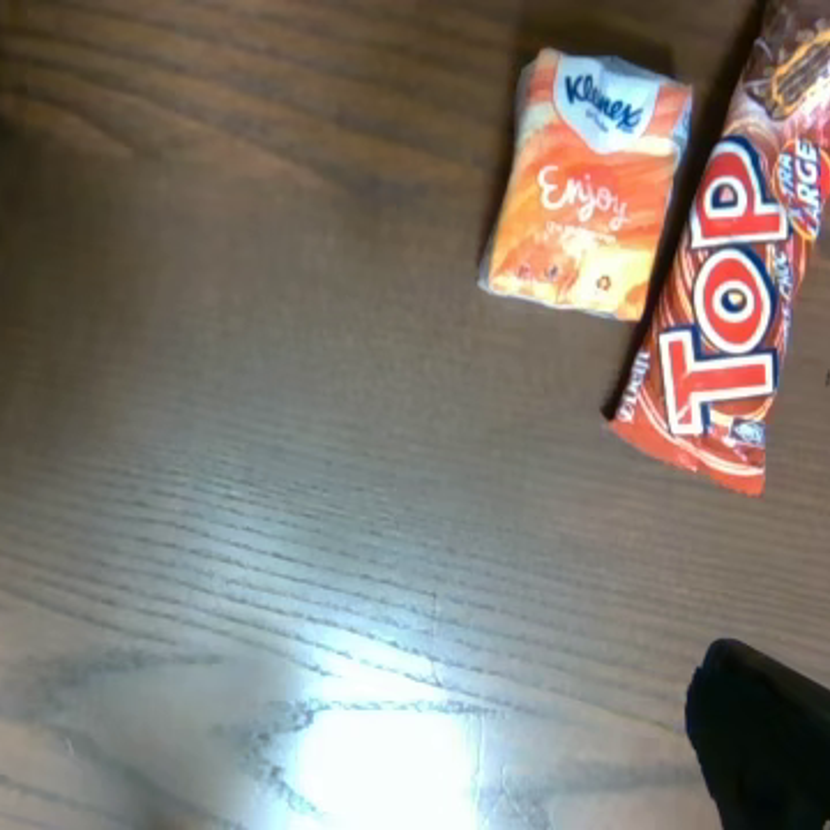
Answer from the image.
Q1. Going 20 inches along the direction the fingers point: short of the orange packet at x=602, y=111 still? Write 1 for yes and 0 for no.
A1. 0

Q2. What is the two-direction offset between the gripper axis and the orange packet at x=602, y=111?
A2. 8.2 centimetres to the right, 5.6 centimetres up

